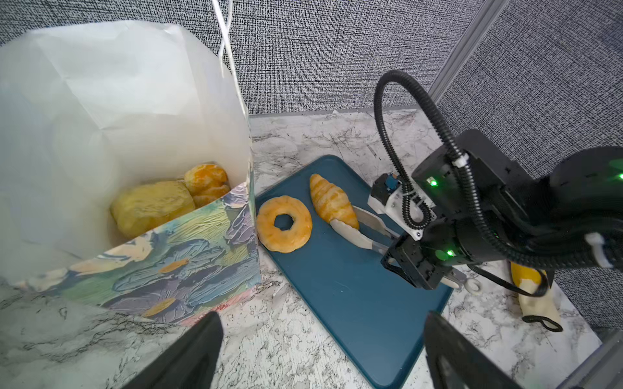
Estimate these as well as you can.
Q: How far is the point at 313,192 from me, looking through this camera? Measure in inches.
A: 17.1 in or so.
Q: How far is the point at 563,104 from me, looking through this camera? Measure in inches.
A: 19.4 in or so.
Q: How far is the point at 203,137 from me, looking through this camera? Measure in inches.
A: 12.9 in or so.
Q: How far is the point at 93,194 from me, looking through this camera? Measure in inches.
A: 8.9 in or so.
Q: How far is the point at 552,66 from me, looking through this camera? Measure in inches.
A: 19.6 in or so.
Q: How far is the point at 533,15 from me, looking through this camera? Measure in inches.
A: 20.3 in or so.
